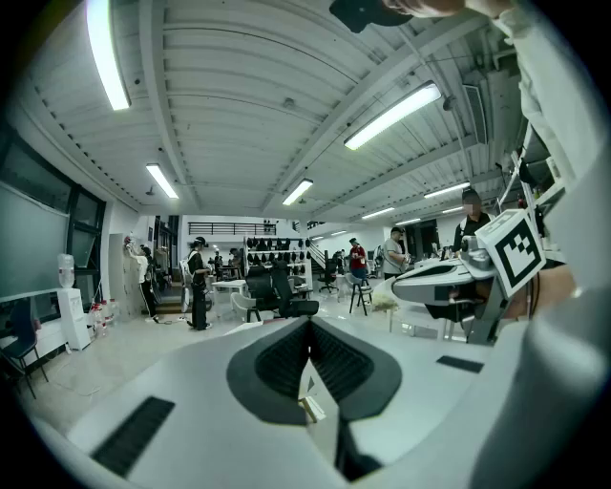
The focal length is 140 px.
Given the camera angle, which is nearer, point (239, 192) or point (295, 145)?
point (295, 145)

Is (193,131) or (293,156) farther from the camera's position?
(293,156)

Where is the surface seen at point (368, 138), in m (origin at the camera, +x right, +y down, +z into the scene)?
(0.734, -1.258, 1.371)

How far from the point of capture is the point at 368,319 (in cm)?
229.3

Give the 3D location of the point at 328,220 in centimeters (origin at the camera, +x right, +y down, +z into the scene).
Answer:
(74.0, -79.5, 439.0)

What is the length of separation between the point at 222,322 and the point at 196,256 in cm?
140.4

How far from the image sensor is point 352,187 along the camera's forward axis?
11.201 ft

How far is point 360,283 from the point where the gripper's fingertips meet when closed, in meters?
2.861

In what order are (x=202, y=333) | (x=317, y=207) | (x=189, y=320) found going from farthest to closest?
(x=317, y=207)
(x=189, y=320)
(x=202, y=333)

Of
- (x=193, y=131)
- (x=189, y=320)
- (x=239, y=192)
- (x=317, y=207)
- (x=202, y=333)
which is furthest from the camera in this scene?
(x=317, y=207)

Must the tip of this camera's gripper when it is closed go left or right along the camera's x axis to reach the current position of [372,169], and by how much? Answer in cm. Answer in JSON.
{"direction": "right", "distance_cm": 137.3}

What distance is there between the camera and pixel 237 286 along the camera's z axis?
99.72 inches

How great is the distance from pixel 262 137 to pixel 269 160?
1.841 ft

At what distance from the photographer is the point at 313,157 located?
86.90 inches

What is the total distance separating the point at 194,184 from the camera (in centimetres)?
226.0

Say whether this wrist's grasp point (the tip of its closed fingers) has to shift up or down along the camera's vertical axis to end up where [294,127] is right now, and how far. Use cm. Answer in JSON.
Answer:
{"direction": "up", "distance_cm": 158.9}

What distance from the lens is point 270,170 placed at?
2508 mm

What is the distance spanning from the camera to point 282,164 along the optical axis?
2362mm

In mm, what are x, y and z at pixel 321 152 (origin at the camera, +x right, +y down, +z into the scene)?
(262, -1511, 2082)

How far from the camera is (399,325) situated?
6.111 ft

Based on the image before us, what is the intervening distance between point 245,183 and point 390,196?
3.994 meters

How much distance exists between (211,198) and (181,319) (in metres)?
2.953

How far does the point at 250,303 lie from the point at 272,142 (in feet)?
7.687

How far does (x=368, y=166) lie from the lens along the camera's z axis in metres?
2.492

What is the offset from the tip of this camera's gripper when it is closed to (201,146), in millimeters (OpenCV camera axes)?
(-1506, -1497, 1472)

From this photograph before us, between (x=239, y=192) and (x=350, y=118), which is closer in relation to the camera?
(x=350, y=118)

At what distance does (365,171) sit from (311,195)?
1.550 m
